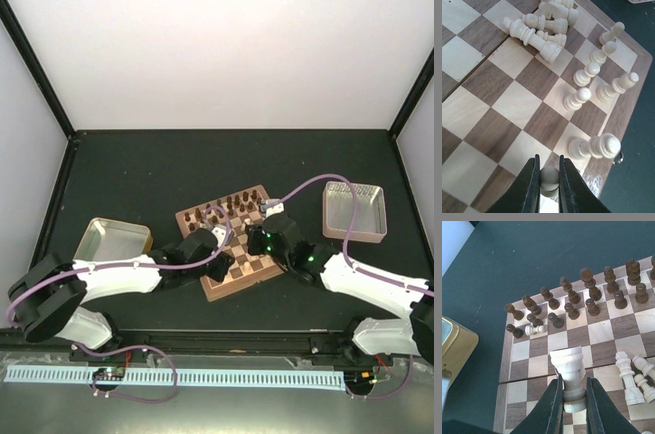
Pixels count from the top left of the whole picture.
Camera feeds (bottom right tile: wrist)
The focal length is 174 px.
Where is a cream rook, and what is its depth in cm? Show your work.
Position in the image: (568, 362)
Opposite edges: (565, 349), (576, 412)
Size in pixels = √((576 − 565)² + (412 − 349)²) = 64 px
True size ≈ 3.1 cm
Depth = focal length × true size ÷ size in pixels = 174 × 3.1 ÷ 64 = 8.4 cm
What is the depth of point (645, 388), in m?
0.167
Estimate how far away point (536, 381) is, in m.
0.228
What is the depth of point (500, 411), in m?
0.230
